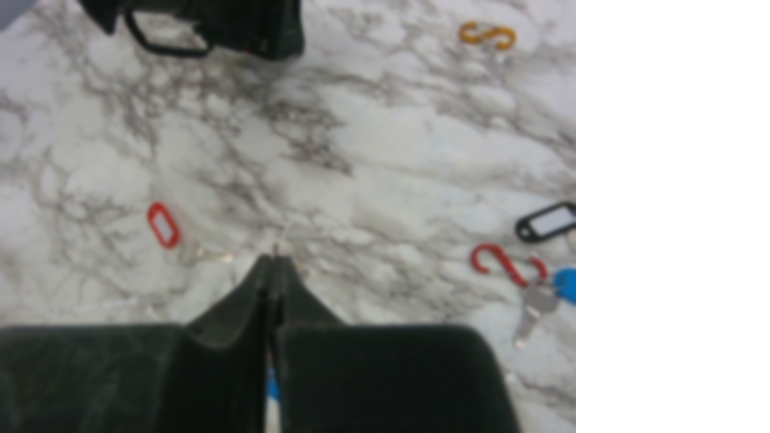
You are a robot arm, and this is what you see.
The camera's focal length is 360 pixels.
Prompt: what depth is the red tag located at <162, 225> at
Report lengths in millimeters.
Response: About 327 millimeters.

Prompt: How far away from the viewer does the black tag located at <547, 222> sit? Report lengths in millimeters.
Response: It's roughly 266 millimeters from the lens.

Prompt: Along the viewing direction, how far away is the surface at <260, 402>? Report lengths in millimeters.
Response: It's 71 millimeters away.

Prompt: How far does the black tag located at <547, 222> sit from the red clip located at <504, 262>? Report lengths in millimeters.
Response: ~48 millimeters

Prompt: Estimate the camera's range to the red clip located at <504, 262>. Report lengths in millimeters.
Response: About 260 millimeters.

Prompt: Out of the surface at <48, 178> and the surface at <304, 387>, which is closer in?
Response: The surface at <304, 387>, by the look of it.

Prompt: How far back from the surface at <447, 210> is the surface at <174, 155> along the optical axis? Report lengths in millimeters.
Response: Roughly 72 millimeters.

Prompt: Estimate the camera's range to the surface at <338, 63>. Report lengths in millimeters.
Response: Its depth is about 368 millimeters.

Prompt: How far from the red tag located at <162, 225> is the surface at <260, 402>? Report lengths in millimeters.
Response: That's roughly 281 millimeters.

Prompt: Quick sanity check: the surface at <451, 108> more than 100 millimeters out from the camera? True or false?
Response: true

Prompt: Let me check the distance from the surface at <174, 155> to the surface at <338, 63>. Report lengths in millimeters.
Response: Looks like 193 millimeters.

